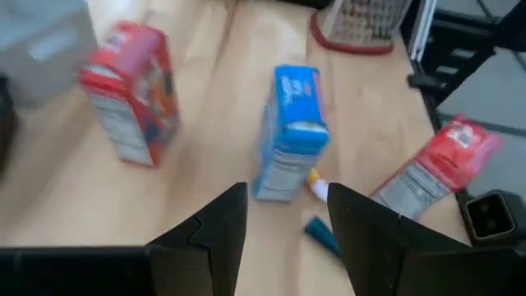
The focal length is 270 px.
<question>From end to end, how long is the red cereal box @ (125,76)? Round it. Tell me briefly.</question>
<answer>Estimated 13cm.</answer>
